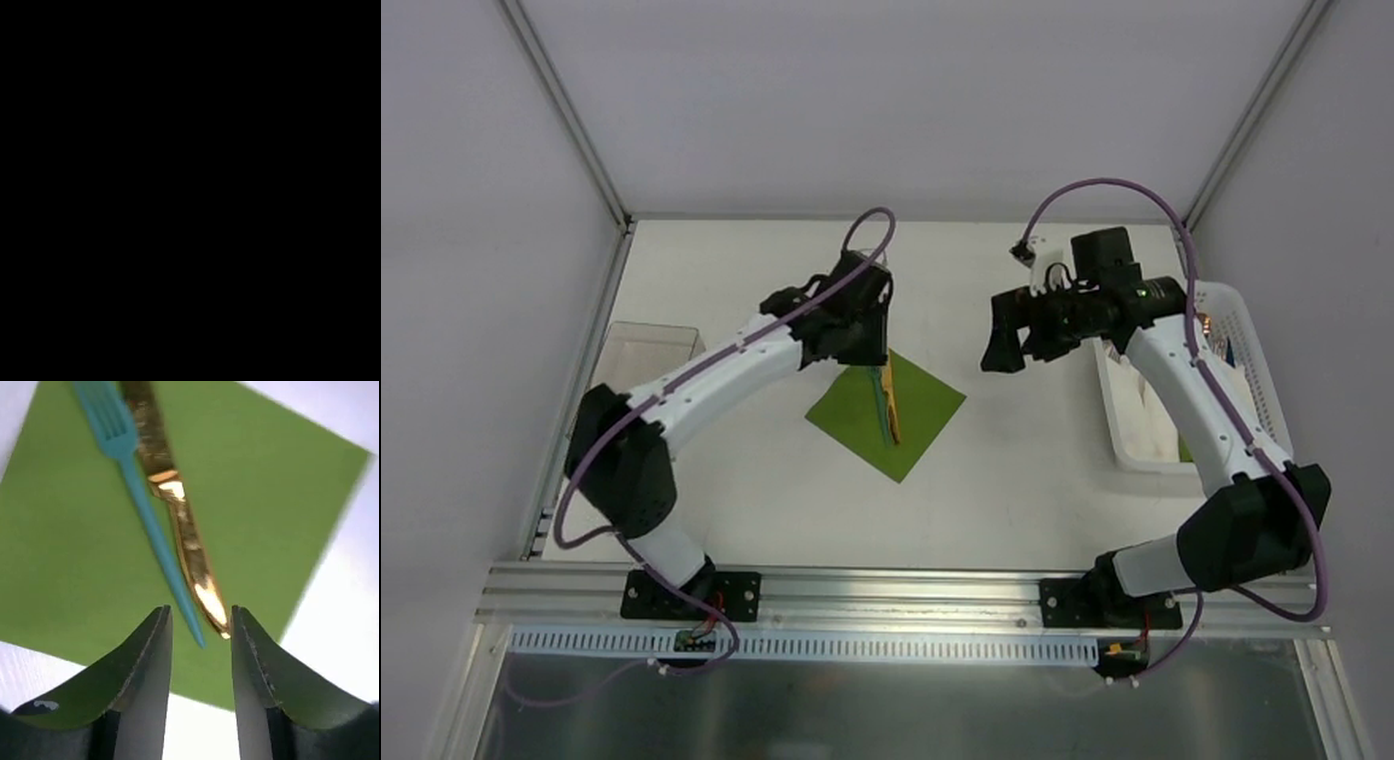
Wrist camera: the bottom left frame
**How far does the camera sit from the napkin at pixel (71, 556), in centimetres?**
28.2 centimetres

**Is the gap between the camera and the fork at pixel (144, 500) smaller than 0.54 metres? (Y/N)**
Y

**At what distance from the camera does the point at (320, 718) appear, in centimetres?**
6.6 centimetres

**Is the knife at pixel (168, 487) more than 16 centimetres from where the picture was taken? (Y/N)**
Y

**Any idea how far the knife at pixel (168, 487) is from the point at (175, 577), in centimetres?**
5.5 centimetres

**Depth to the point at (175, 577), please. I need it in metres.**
0.295 metres

